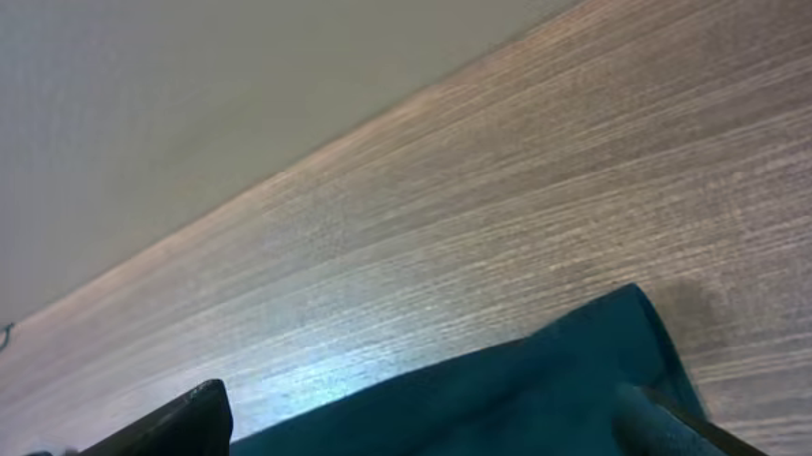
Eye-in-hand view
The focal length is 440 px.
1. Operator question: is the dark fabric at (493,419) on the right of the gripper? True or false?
true
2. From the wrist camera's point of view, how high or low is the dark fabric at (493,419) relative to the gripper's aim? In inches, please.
Go 3.7 inches down.
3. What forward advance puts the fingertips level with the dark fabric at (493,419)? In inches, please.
3.3 inches or so.
